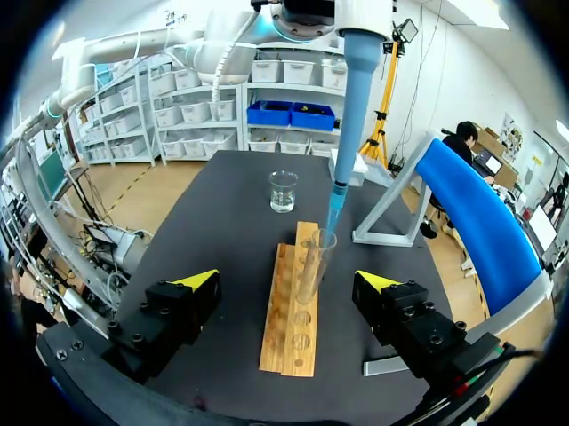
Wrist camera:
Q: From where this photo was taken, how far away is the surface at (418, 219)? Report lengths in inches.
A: approx. 13.3 in
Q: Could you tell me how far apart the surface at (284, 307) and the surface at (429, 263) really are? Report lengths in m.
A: approx. 0.363 m
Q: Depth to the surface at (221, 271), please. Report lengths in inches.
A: approx. 12.9 in
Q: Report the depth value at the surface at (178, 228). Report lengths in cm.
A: approx. 39.3 cm
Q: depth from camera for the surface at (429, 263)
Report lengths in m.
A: approx. 0.348 m
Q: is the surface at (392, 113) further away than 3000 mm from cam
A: nope
